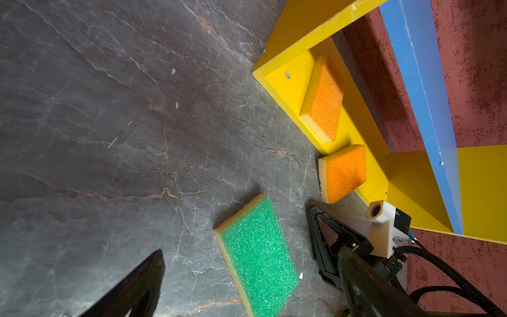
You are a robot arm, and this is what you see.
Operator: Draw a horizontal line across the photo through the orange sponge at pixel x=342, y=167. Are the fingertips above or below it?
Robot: Below.
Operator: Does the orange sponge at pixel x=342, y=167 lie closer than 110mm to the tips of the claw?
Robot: Nope.
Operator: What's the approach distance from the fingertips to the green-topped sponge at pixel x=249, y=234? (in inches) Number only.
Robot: 3
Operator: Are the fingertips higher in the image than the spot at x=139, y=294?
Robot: Yep.
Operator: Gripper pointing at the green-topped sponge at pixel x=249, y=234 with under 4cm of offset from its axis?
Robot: Nope.
